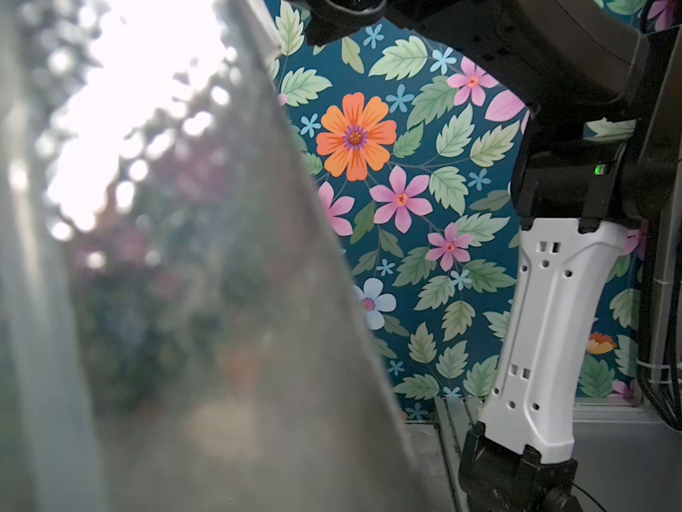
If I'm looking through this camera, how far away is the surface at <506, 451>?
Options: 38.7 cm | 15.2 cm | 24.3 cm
38.7 cm
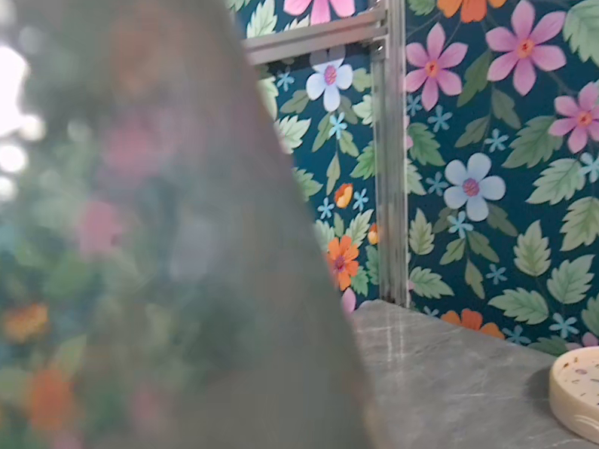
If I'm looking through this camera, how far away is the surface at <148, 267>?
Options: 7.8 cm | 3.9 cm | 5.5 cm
5.5 cm
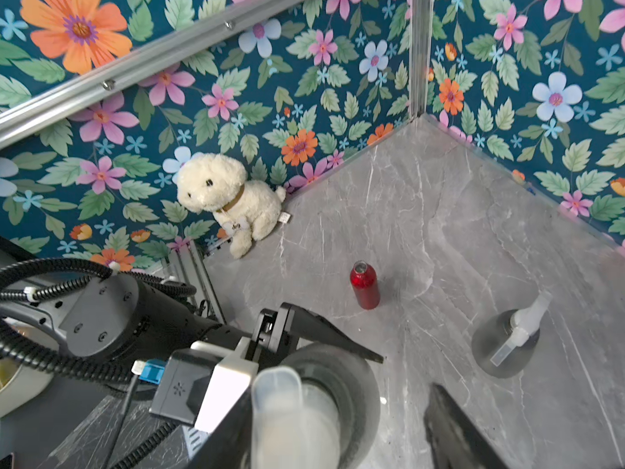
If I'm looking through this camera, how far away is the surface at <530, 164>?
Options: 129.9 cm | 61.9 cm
61.9 cm
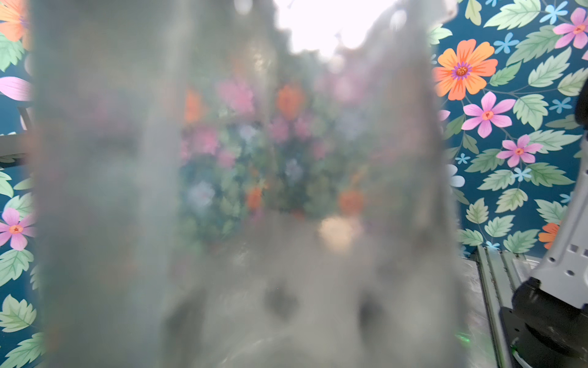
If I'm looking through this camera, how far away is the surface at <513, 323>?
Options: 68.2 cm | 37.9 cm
37.9 cm
